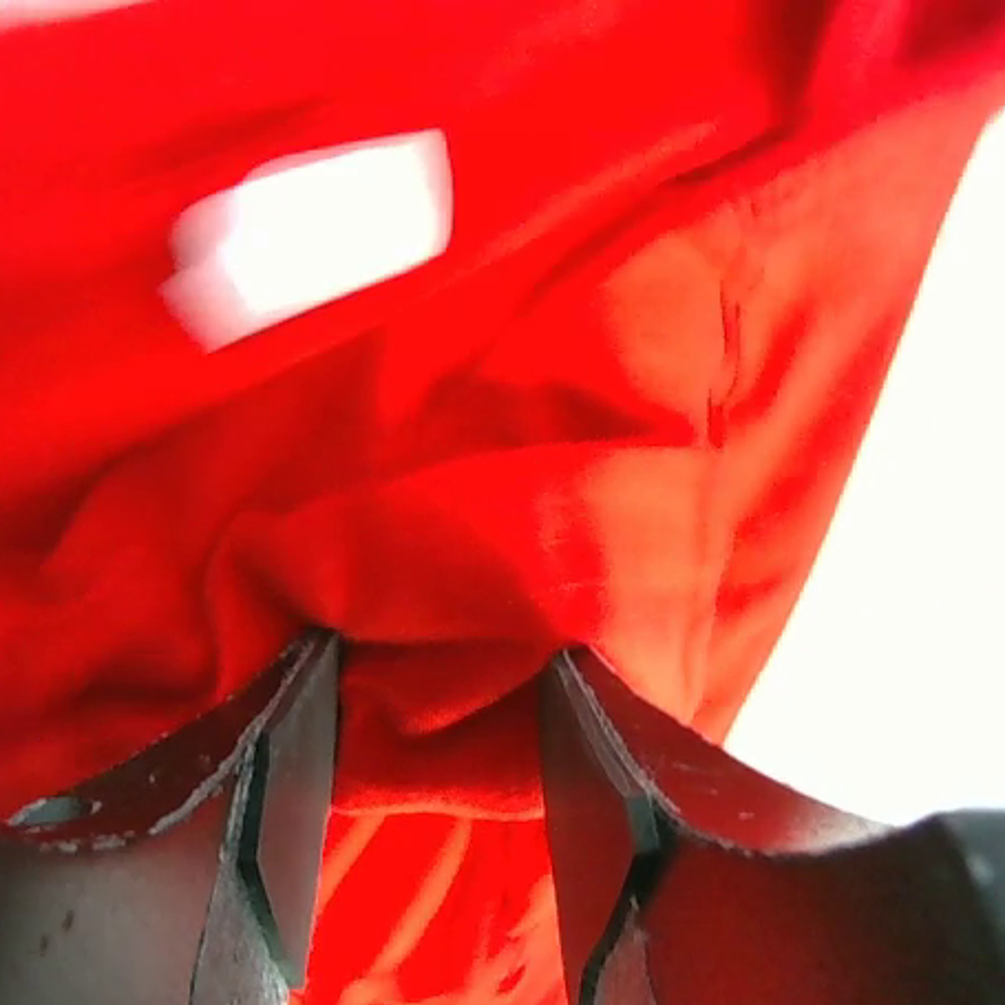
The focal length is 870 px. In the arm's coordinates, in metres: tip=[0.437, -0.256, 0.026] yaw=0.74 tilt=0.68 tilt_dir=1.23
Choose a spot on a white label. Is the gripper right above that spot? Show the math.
White label: at (312, 221)
Going straight down, the gripper lands at: (430, 642)
Gap right in the picture ≈ -0.001 m
Gap up in the picture ≈ 0.064 m
Picture right, in the arm's axes = (cos(yaw), sin(yaw)) = (cos(0.74), sin(0.74)) = (0.738, 0.674)
Picture up, in the arm's axes = (-sin(yaw), cos(yaw)) = (-0.674, 0.738)
Move = gap right × picture right + gap up × picture up = -0.001 × (0.738, 0.674) + 0.064 × (-0.674, 0.738) = (-0.044, 0.047) m
New position = tip + move = (0.437, -0.256) + (-0.044, 0.047) = (0.393, -0.209) m
Length of the move = √((-0.044)² + 0.047²) = 0.064 m
Lined up (within 0.02 m)? 0.064 ≥ 0.02, so no
